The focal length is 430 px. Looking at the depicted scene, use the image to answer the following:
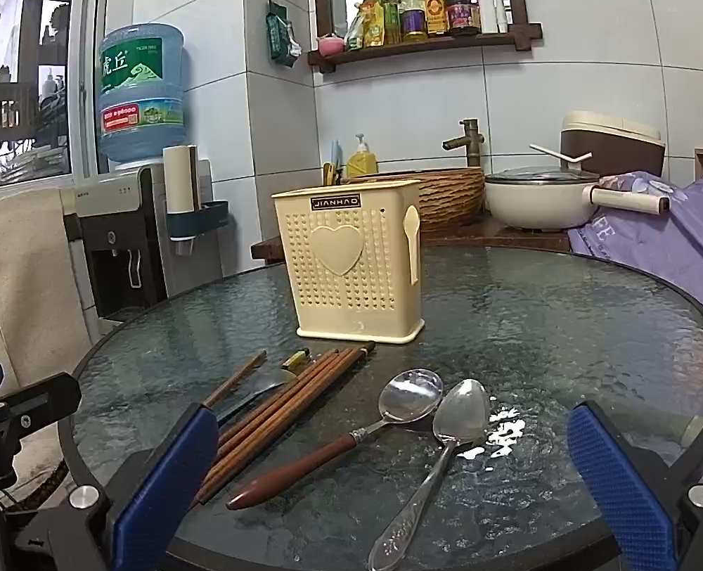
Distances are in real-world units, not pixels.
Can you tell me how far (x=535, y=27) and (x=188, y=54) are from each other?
1.071 meters

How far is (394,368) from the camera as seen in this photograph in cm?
38.2

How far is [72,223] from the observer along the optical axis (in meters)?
1.088

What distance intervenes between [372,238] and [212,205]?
828mm

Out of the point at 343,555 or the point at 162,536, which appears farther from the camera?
the point at 343,555

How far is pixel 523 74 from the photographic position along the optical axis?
1.168 meters

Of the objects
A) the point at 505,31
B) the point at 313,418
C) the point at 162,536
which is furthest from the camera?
the point at 505,31

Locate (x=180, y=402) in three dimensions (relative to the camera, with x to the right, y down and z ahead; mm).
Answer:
(-153, 103, 354)

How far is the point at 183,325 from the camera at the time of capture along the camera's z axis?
0.563m

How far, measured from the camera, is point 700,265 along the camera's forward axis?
1.986 ft

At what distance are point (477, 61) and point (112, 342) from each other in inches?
50.04

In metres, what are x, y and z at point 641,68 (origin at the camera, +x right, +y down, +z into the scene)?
(0.895, -0.687, 1.007)

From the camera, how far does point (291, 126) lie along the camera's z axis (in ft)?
4.317

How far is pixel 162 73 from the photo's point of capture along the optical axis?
100.7cm

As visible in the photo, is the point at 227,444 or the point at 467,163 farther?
the point at 467,163

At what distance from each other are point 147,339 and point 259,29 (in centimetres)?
101.6

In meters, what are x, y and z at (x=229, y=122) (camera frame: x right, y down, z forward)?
(-0.355, -0.462, 1.142)

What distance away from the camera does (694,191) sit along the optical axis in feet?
2.528

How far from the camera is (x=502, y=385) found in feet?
1.068

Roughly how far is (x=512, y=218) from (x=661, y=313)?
1.825 ft

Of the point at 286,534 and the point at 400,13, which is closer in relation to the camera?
the point at 286,534

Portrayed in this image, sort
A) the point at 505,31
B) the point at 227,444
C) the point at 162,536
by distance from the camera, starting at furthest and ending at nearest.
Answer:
the point at 505,31 → the point at 227,444 → the point at 162,536

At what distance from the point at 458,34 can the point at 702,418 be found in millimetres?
1233
